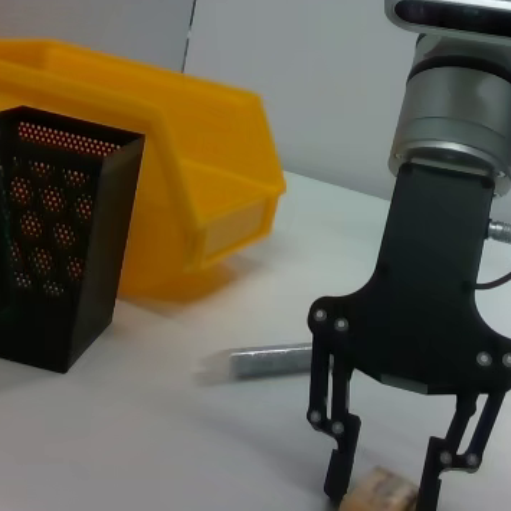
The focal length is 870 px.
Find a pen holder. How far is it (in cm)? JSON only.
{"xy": [42, 190], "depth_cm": 41.2}
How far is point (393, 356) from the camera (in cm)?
34.4
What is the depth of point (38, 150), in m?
0.407
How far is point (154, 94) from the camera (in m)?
0.650
